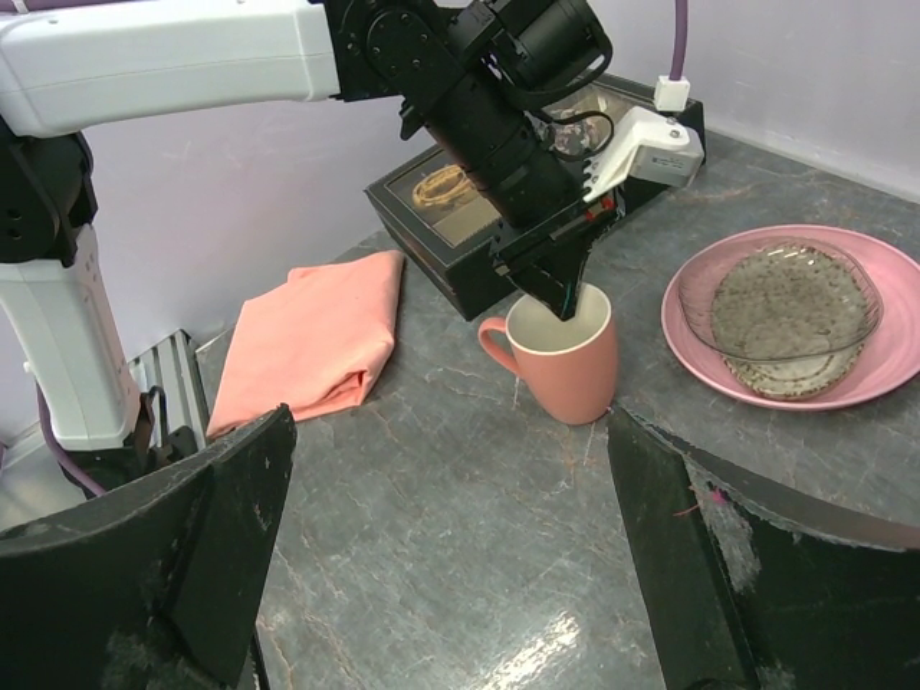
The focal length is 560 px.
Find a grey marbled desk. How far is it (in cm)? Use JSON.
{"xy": [460, 490], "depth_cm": 49.0}
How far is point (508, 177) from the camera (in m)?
0.374
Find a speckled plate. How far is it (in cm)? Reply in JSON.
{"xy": [784, 308], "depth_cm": 47.7}
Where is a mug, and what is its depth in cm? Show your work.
Position in the image: (568, 374)
Edge pixels: (520, 297), (614, 392)
Size in pixels = sqrt((614 - 520)^2 + (392 - 297)^2) = 134 px
Actual size ≈ 10.9 cm
Distance = focal length * actual size / size in pixels = 560 * 10.9 / 134 = 45.6 cm
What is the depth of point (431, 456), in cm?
52.5
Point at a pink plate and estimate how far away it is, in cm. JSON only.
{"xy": [899, 288], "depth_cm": 44.2}
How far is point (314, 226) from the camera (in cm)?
83.6
